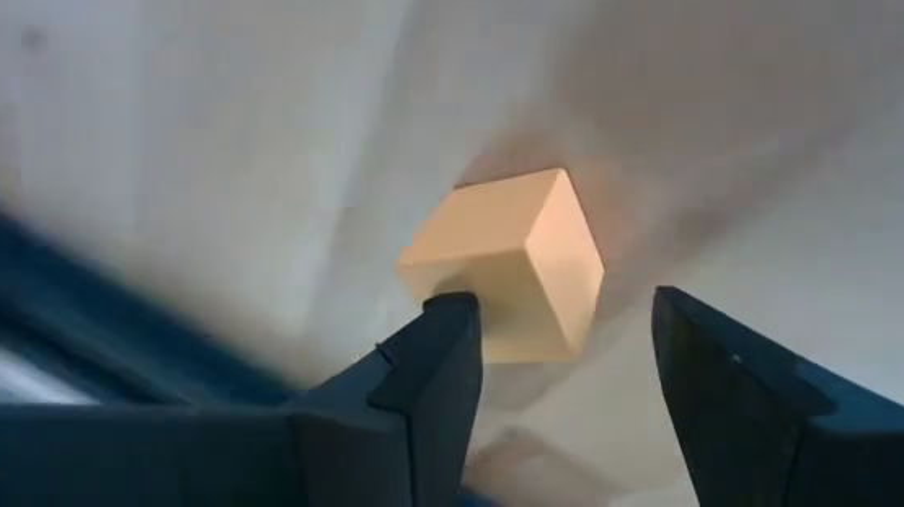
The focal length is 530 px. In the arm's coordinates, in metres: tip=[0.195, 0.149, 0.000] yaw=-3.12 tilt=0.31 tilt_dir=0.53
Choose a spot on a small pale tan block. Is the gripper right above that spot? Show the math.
Small pale tan block: at (509, 260)
Where the gripper would land: (570, 311)
Offset right in the picture ≈ -0.009 m
Offset up in the picture ≈ 0.020 m
Picture right, in the arm's axes = (cos(yaw), sin(yaw)) = (cos(-3.12), sin(-3.12)) = (-1.000, -0.022)
Picture up, in the arm's axes = (-sin(yaw), cos(yaw)) = (0.022, -1.000)
Move = offset right × picture right + offset up × picture up = -0.009 × (-1.000, -0.022) + 0.020 × (0.022, -1.000) = (0.009, -0.020) m
Target = tip + move = (0.195, 0.149) + (0.009, -0.020) = (0.204, 0.129) m
Distance to move = √(0.009² + (-0.020)²) = 0.022 m
Lined up (within 0.02 m)? 0.022 ≥ 0.02, so no
